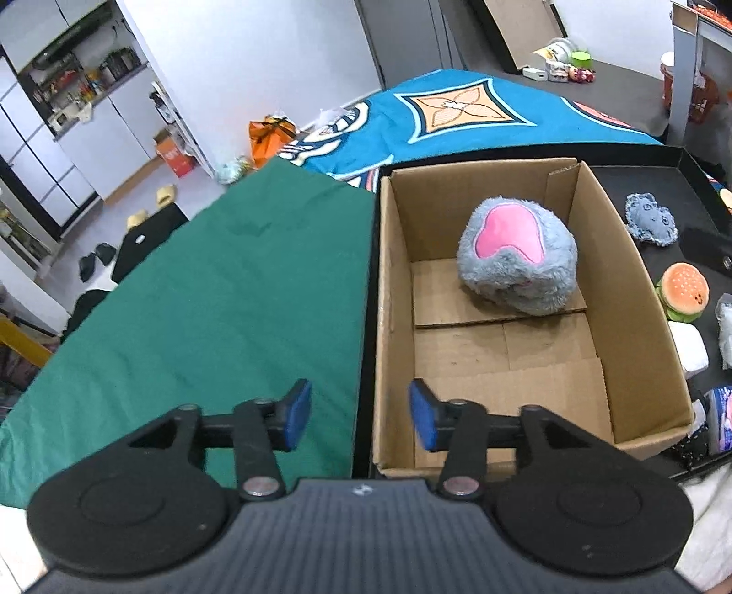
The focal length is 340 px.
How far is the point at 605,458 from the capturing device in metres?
0.057

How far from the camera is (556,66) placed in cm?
49.2

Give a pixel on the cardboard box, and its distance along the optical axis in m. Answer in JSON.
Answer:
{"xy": [389, 320], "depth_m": 0.170}

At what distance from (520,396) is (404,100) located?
1.714 feet

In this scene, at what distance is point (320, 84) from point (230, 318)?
1399 millimetres

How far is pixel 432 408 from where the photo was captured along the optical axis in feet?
0.325

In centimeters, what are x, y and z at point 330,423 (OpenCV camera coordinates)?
(-2.3, 9.2, 25.0)

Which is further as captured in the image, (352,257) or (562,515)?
(352,257)

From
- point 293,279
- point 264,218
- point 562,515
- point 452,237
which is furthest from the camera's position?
point 264,218

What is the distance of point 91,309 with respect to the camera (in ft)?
2.961

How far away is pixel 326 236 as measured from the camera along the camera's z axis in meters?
0.371

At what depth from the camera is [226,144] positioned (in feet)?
4.176

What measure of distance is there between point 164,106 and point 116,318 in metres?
1.333

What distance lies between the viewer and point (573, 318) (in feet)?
0.742

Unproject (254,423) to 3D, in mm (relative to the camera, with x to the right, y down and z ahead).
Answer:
(-29, 32, 84)

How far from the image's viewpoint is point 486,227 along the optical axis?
0.214m

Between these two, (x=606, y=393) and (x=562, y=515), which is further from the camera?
(x=606, y=393)

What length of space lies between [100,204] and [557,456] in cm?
309.5
